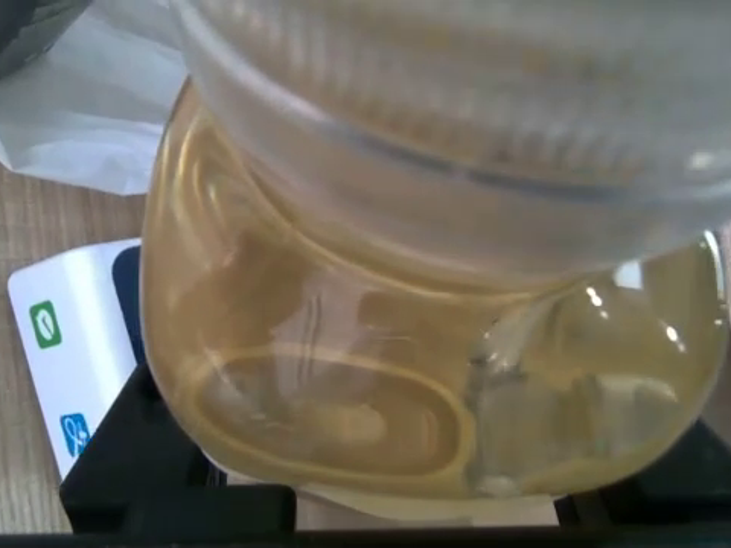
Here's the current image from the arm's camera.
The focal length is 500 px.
From the viewpoint of this photo, the scanner at pixel x=69, y=379 is 18 cm away.
From the viewpoint of this photo, pixel x=78, y=375 is 18 cm away.
The straight-line distance between the scanner at pixel x=69, y=379 and pixel x=69, y=302 is 3 cm.
Straight-line distance, pixel x=8, y=425 to pixel x=122, y=192: 11 cm.
The depth of pixel x=122, y=192 is 21 cm.
